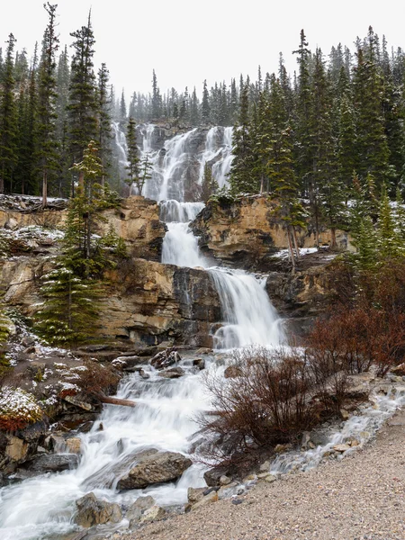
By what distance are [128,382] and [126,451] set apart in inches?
175

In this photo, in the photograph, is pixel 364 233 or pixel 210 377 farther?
pixel 364 233

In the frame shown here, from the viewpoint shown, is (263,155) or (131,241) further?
(263,155)

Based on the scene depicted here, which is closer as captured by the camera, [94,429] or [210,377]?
[94,429]

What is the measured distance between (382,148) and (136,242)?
26.9 metres

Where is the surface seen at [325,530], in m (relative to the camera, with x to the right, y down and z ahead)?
(1.49, 3.15, 3.96)

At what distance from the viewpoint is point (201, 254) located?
3197 centimetres

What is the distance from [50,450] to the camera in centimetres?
991

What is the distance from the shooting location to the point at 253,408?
7770 mm

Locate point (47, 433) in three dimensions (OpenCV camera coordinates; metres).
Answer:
(-4.88, 5.14, 10.30)

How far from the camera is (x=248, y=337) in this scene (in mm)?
22297

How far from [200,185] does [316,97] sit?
19.7m

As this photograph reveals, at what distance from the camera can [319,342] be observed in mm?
11258

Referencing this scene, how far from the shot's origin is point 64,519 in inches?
284

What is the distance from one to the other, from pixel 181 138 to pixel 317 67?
3744 centimetres

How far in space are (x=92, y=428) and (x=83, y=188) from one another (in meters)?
15.3

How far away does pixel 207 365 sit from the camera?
1625 centimetres

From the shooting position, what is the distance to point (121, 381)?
564 inches

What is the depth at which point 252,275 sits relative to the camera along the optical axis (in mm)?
27953

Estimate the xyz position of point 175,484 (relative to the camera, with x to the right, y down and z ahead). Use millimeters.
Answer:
(-676, 5285, 8062)

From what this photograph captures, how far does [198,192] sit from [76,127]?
20405 millimetres

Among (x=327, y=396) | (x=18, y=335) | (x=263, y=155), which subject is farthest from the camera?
(x=263, y=155)

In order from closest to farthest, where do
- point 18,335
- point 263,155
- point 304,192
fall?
point 18,335, point 263,155, point 304,192
